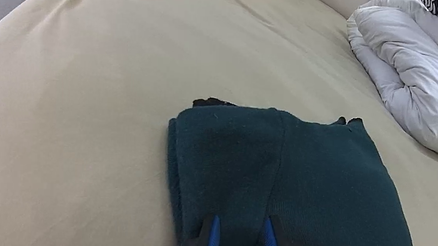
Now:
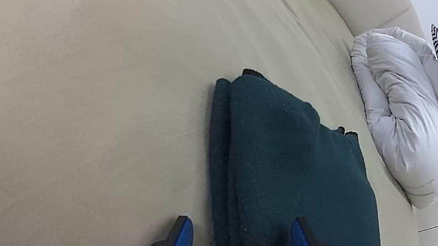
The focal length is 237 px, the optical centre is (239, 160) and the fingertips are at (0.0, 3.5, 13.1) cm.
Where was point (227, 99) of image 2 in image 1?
[174, 138]
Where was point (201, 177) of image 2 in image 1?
[166, 213]
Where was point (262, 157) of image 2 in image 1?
[207, 185]
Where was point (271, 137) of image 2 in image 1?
[217, 161]
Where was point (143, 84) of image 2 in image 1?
[100, 148]
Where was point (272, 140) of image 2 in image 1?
[219, 164]
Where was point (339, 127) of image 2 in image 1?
[339, 118]
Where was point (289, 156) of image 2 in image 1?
[246, 173]
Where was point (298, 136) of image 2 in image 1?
[255, 150]
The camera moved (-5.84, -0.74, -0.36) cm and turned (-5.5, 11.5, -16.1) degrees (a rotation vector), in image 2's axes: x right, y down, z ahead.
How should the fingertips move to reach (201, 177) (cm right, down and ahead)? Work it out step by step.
In image 1: (166, 213)
Lens distortion: small
Without the rotation = (166, 213) rotated by (5.5, -11.5, 16.1) degrees = (102, 163)
Disparity in x = 102 - 201 = -99 px
Pixels from centre = 102 - 239 = -137 px
Depth = (focal length * move right - pixels from centre * move ahead) / disparity = (237 * (-5.84) - (-137) * (-0.36)) / (-99) = (-1384.08 - 49.32) / (-99) = -1433.4 / (-99) = 14.5 cm
Right of the camera = (x - centre x) * depth / focal length = (201 - 239) * 14.5 / 237 = -2.3 cm
Down from the camera = (y - centre y) * depth / focal length = (177 - 160) * 14.5 / 237 = 1.0 cm
Offset = (right, down, depth) - fingertips = (-2.3, 1.0, 14.5) - (0.0, 3.5, 13.1) = (-2.3, -2.5, 1.4) cm
Between the fingers? no
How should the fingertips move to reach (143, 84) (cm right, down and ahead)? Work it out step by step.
In image 1: (100, 148)
Lens distortion: too large to triangulate
Estimated depth ≈ 12.4 cm
Right of the camera ≈ -5.6 cm
Down from the camera ≈ -4.4 cm
Offset = (right, down, depth) - fingertips = (-5.6, -4.4, 12.4) - (0.0, 3.5, 13.1) = (-5.6, -7.9, -0.7) cm
Between the fingers? no
